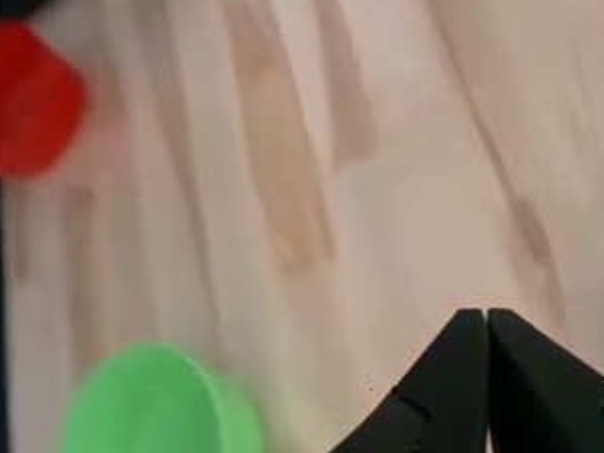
lens-to-pixel (321, 327) distance (cm): 35.9
depth reading for pixel (186, 137) (cm): 46.3
sensor-to-pixel (83, 190) distance (cm): 51.2
lens-to-pixel (298, 95) distance (cm): 41.4
depth of pixel (139, 373) (cm): 38.7
pixel (268, 254) depth estimate (cm): 39.4
pixel (417, 258) camera distance (cm): 33.4
